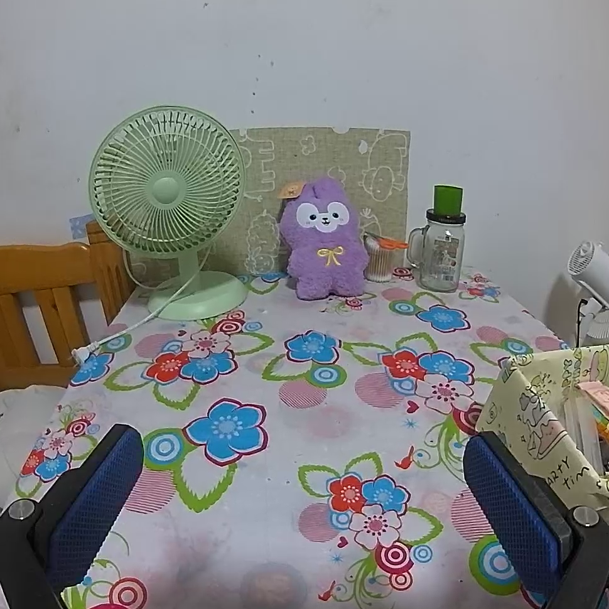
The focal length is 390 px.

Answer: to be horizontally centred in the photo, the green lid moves left.
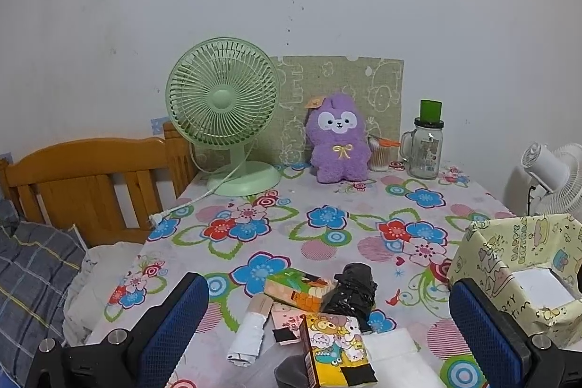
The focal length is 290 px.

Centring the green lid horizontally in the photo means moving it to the left.
